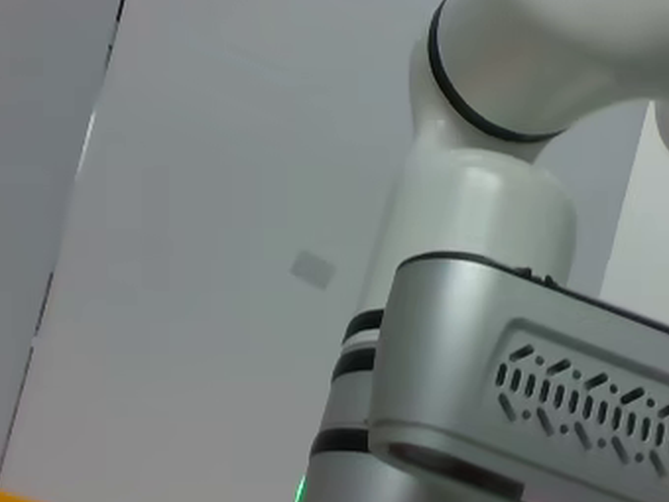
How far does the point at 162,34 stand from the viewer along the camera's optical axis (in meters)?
0.93

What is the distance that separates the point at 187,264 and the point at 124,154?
0.328 feet

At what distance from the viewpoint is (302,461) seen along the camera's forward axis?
884mm

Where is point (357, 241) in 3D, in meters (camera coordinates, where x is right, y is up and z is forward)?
(0.017, 0.007, 0.892)

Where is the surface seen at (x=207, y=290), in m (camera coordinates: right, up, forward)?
(-0.096, -0.030, 0.905)

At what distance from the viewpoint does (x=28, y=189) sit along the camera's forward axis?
0.86 metres

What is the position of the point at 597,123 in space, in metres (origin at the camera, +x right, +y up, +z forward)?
(0.187, 0.092, 0.871)

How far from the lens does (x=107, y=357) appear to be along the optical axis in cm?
91.2

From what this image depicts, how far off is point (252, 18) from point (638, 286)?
1924 mm

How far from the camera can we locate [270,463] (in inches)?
34.94

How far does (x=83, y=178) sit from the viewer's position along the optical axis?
0.93m

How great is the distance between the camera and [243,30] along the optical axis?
0.92 m

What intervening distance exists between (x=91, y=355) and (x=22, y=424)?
0.08 m

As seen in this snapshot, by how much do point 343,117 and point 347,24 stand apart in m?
0.07

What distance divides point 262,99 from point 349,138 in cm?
7.4

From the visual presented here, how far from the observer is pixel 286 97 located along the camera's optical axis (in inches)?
35.77

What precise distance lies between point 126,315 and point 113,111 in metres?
0.16

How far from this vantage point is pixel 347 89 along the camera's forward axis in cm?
90.2
